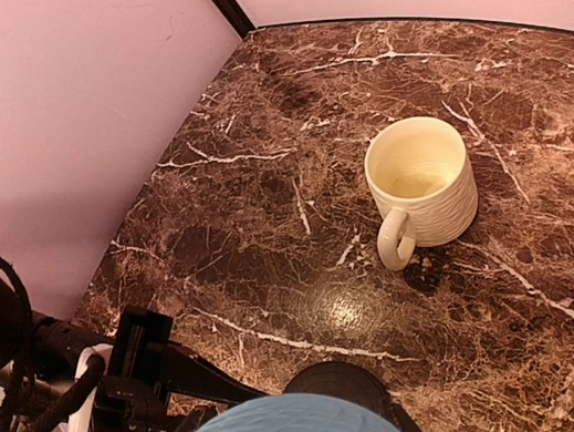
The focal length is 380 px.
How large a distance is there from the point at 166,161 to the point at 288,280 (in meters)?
0.360

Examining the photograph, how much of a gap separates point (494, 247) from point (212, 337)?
12.71 inches

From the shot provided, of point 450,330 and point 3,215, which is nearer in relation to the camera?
point 450,330

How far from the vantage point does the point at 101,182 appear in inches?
24.61

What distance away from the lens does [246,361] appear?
0.389m

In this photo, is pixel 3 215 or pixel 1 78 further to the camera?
pixel 3 215

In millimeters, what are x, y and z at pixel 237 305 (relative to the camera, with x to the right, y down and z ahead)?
(-58, 103, 429)

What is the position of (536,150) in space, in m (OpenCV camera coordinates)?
(0.263, -0.072, 0.337)

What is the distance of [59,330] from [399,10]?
0.632m

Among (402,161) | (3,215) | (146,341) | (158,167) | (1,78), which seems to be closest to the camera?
(146,341)

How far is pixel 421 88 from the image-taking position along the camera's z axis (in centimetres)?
44.9

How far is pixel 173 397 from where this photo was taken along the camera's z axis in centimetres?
40.6

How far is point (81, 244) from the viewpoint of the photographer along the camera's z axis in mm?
616

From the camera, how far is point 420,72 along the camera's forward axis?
46.2cm

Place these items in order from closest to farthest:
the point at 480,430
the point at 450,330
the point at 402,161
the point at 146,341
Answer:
the point at 146,341
the point at 480,430
the point at 450,330
the point at 402,161

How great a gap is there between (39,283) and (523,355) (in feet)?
2.305

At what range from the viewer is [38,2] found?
0.453 metres

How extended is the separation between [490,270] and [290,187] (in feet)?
0.848

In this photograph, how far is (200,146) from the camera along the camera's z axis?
61.3 centimetres

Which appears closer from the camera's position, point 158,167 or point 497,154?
point 497,154

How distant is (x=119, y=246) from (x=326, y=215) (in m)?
0.374

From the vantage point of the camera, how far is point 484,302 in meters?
0.301

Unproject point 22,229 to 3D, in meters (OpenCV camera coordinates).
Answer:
(-0.438, 0.019, 0.525)
